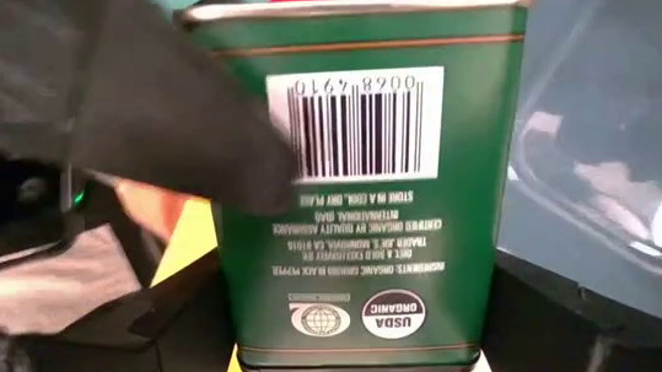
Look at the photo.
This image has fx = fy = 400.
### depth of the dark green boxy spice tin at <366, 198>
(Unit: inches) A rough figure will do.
Approx. 3 in

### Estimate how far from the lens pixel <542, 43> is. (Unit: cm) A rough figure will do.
Approx. 27 cm

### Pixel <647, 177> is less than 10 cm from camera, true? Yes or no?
No

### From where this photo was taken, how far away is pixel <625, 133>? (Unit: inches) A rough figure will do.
Approx. 10 in

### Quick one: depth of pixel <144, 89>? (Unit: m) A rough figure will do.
Approx. 0.06 m

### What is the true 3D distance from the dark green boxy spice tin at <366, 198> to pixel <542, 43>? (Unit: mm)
Approx. 257 mm

